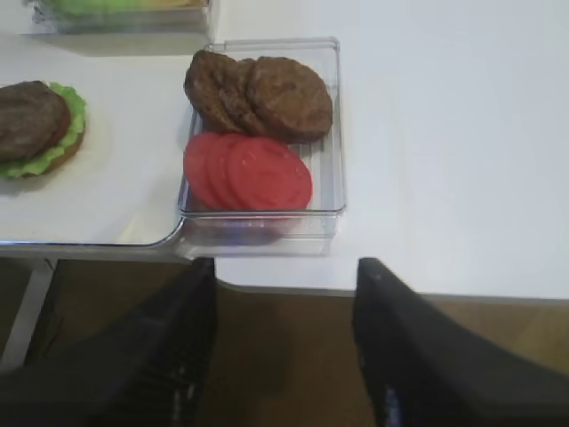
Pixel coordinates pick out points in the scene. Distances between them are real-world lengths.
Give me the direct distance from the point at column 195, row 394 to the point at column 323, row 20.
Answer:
0.484 m
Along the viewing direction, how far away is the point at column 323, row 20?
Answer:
0.509 m
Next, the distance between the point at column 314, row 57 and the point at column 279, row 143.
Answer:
0.108 m
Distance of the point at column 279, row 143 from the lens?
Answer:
0.397 m
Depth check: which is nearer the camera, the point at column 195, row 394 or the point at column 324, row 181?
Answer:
the point at column 195, row 394
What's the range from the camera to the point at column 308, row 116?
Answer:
0.402 m
